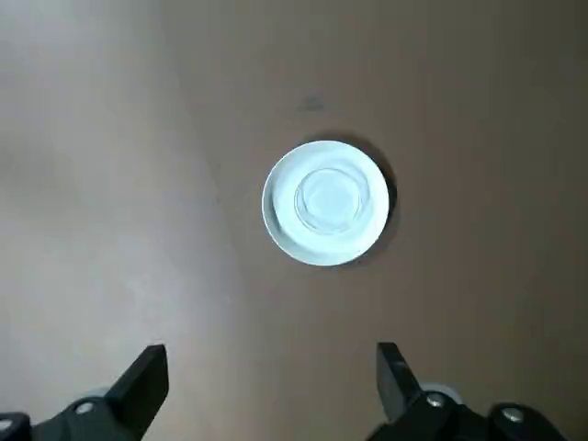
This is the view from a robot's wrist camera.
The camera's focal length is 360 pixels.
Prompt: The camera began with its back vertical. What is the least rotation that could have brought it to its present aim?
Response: 78 degrees

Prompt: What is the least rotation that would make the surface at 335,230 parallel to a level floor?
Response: 2 degrees

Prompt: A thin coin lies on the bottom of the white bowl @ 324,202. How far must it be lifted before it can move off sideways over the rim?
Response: 1.3 centimeters

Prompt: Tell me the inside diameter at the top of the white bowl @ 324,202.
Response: 17.4 centimeters

